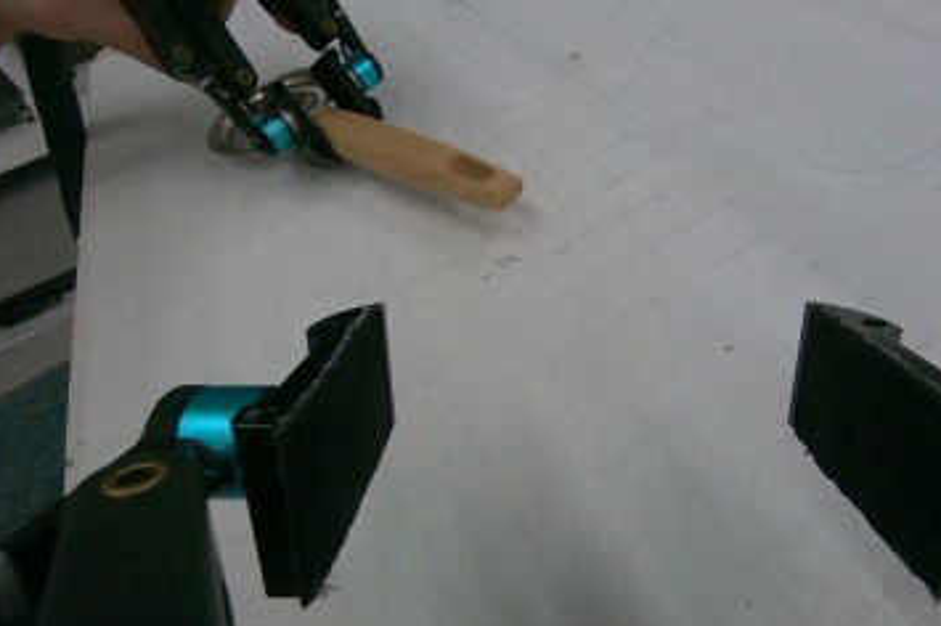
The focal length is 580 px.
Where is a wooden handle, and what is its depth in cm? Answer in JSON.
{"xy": [385, 149], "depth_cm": 23.8}
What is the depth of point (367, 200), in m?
0.25
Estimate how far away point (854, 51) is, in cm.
25.1
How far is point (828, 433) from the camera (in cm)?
9.3
